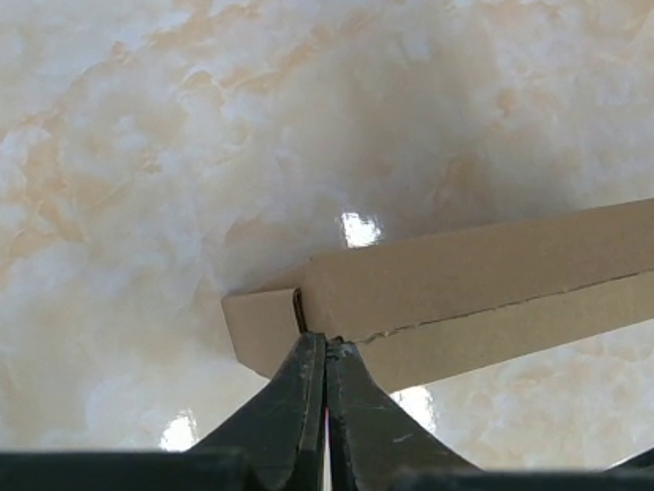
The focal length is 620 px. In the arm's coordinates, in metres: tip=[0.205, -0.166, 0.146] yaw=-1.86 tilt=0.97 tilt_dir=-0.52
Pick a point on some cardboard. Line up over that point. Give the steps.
Cardboard: at (438, 307)
Spot straight below the gripper: (262, 335)
Error right in the image: about 0.027 m
Error up in the image: about 0.010 m
Image right, in the arm's axes = (cos(yaw), sin(yaw)) = (cos(-1.86), sin(-1.86)) = (-0.285, -0.958)
Image up, in the arm's axes = (-sin(yaw), cos(yaw)) = (0.958, -0.285)
Move = error right * image right + error up * image up = 0.027 * (-0.285, -0.958) + 0.010 * (0.958, -0.285) = (0.002, -0.029) m
Goal = tip + move = (0.205, -0.166) + (0.002, -0.029) = (0.207, -0.195) m
Length of the move = sqrt(0.002^2 + (-0.029)^2) = 0.029 m
Lined up already (within 0.02 m)? 0.029 >= 0.02, so no
